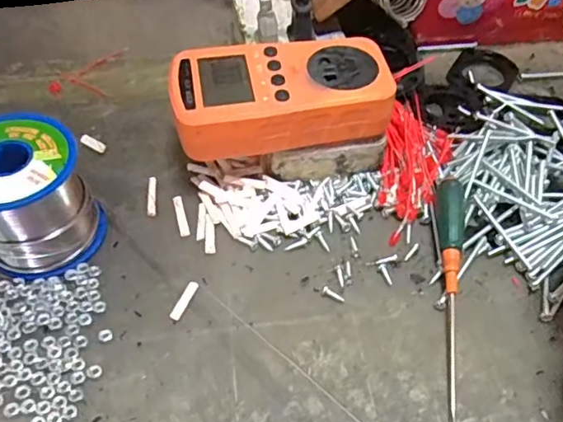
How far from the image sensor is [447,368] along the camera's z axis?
0.28 m

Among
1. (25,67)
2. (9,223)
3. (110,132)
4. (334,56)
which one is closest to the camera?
(9,223)

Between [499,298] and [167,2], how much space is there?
1.252 ft

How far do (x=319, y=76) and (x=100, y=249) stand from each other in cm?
16.3

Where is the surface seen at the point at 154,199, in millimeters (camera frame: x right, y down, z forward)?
(-78, -6, 348)

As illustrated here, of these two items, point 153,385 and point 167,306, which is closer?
point 153,385

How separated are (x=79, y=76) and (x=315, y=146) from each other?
20.6 centimetres

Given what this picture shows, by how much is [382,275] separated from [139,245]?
0.14 meters

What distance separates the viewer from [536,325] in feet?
0.96

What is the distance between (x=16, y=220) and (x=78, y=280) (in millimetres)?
44

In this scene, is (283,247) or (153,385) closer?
(153,385)

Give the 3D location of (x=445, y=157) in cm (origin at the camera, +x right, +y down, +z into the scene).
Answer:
(10.8, -3.5, 35.3)

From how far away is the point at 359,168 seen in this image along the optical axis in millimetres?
355

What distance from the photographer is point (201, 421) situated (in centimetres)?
26.2

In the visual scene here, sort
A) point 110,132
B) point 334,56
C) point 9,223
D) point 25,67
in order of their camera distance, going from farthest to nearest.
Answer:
point 25,67
point 110,132
point 334,56
point 9,223

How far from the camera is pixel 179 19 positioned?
48.5cm

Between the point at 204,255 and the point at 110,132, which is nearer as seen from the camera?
the point at 204,255

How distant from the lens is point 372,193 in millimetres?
347

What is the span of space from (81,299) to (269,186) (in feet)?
0.41

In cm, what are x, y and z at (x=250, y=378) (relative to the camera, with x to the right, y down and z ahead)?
(-1.6, 8.6, 27.5)

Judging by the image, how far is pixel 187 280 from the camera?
12.31 inches

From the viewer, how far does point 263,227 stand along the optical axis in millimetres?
330

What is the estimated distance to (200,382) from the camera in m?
0.28
